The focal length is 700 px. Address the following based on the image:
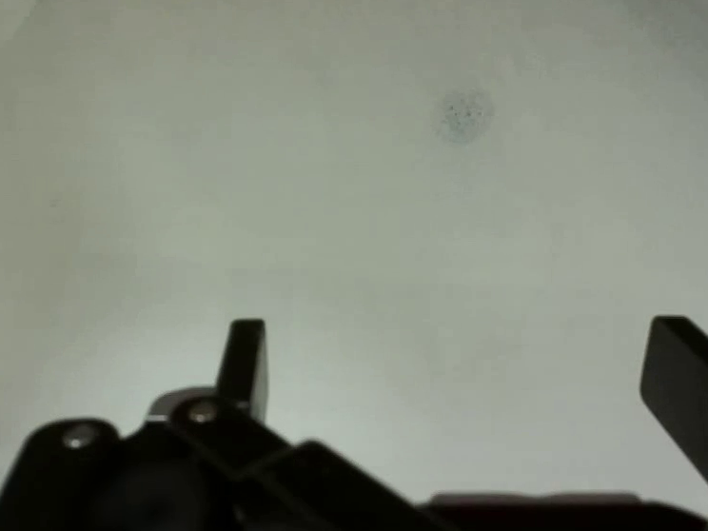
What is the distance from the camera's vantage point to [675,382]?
0.156 metres

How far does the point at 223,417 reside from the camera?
0.371ft

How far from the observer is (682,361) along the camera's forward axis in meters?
0.153

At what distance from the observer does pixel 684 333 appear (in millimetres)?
148
